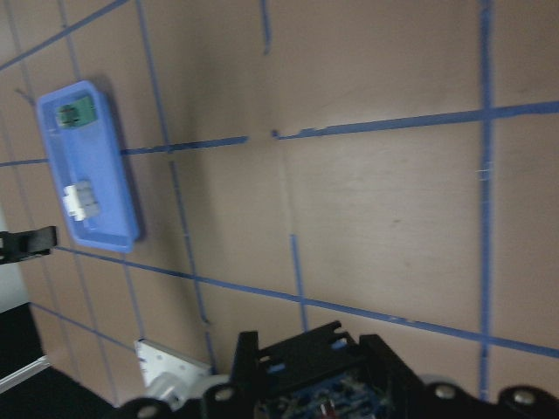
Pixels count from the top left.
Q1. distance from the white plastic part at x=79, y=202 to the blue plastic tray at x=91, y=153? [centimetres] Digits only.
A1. 11.1

